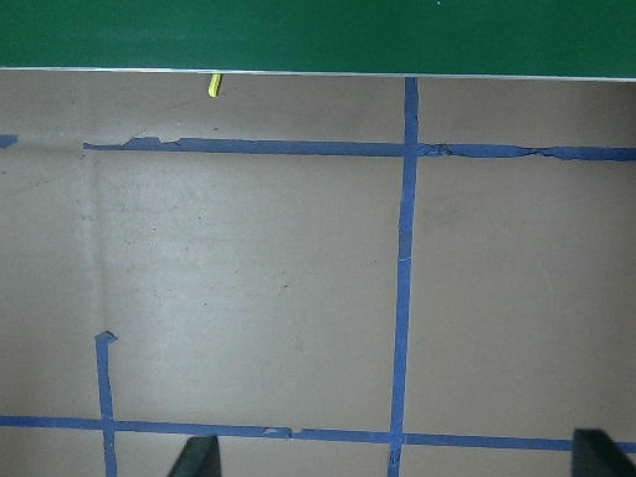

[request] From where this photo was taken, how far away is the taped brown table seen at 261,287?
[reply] The distance between the lens and the taped brown table seen at 261,287 is 467 mm.
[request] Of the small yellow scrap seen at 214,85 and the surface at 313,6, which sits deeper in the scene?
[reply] In terms of distance to the camera, between the small yellow scrap seen at 214,85 and the surface at 313,6 the larger belongs to the small yellow scrap seen at 214,85.
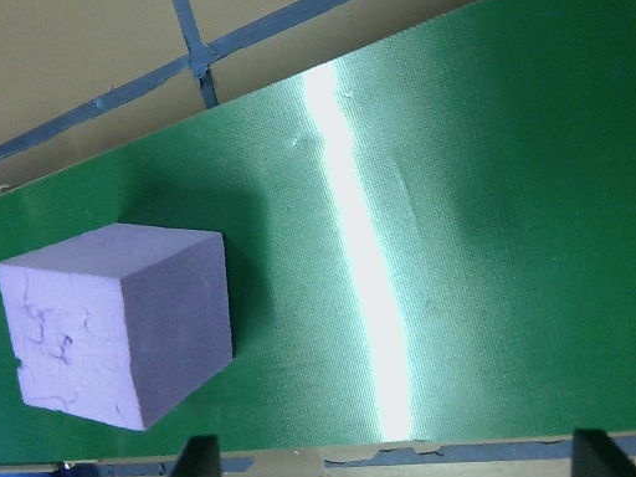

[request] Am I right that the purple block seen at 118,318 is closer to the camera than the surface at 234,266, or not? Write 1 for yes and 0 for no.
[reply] 1
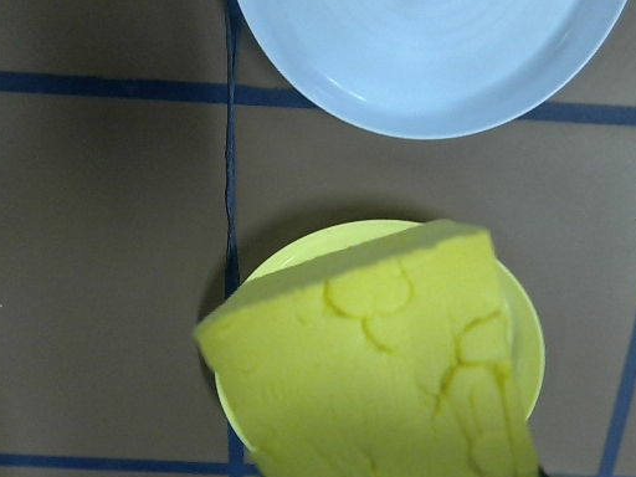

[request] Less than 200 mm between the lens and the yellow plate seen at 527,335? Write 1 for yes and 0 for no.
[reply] 0
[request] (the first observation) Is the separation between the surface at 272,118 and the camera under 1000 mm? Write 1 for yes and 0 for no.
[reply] 1
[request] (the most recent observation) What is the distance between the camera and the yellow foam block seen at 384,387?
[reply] The yellow foam block seen at 384,387 lies at roughly 114 mm from the camera.
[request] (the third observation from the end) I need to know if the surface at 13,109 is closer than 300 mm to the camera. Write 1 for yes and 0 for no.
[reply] 0
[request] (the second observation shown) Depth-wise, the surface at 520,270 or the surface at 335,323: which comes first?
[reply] In the depth comparison of the surface at 520,270 and the surface at 335,323, the closer one is the surface at 520,270.
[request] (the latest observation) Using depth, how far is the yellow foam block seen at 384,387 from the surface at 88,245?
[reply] The real-world distance between the yellow foam block seen at 384,387 and the surface at 88,245 is approximately 272 mm.
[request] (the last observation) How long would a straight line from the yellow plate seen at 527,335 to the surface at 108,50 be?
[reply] The distance of the yellow plate seen at 527,335 from the surface at 108,50 is about 285 mm.
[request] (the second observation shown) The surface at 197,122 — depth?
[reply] The distance between the camera and the surface at 197,122 comes out to 234 mm.
